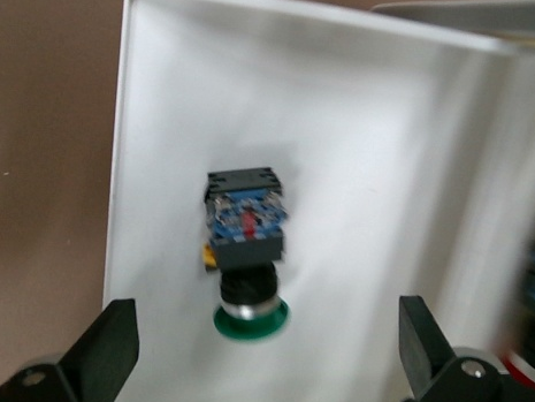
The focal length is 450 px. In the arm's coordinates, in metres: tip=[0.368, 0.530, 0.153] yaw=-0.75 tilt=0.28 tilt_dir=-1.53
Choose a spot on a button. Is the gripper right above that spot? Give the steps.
Button: at (245, 250)
Where the gripper would land: (243, 203)
Error right in the image ~ -0.001 m
Error up in the image ~ -0.023 m
Image right, in the arm's axes = (cos(yaw), sin(yaw)) = (cos(-0.75), sin(-0.75)) = (0.732, -0.682)
Image up, in the arm's axes = (-sin(yaw), cos(yaw)) = (0.682, 0.732)
Move = error right * image right + error up * image up = -0.001 * (0.732, -0.682) + (-0.023) * (0.682, 0.732) = (-0.016, -0.016) m
New position = tip + move = (0.368, 0.530) + (-0.016, -0.016) = (0.352, 0.514) m
Distance to move = sqrt((-0.016)**2 + (-0.016)**2) = 0.023 m
Lined up (within 0.02 m)? 0.023 >= 0.02, so no
